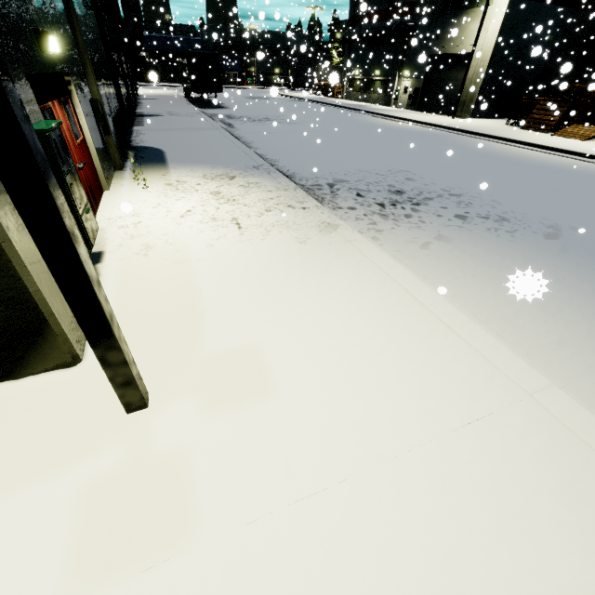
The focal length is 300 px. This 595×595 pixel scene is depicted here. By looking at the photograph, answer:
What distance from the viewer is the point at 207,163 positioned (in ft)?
32.7

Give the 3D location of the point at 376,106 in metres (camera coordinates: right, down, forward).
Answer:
(8.58, -20.87, 32.50)

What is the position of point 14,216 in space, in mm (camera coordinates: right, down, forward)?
(-2290, -658, 2406)

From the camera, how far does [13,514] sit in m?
2.04

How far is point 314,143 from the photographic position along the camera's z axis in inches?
591

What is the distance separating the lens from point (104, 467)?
7.57 ft

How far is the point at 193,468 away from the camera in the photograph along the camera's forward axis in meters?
2.32

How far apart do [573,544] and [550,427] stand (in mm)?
959

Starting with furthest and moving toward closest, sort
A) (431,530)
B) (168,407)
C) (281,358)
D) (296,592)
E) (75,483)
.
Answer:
(281,358)
(168,407)
(75,483)
(431,530)
(296,592)

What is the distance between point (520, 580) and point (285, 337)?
258 cm

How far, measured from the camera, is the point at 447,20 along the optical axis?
25688 millimetres

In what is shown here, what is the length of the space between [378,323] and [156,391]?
8.60ft

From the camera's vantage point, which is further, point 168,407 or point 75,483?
point 168,407

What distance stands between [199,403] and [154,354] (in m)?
0.86

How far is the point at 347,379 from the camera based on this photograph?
305 cm

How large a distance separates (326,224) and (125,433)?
501 cm

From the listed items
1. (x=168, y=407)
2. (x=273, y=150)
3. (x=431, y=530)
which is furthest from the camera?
(x=273, y=150)

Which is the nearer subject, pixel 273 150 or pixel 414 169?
pixel 414 169

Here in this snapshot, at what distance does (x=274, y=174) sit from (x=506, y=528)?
9.05 meters

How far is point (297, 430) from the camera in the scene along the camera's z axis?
2.59m

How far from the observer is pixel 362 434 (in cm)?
259

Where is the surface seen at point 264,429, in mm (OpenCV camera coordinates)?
(-286, 1150, 2582)

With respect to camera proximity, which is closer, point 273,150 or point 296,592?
point 296,592
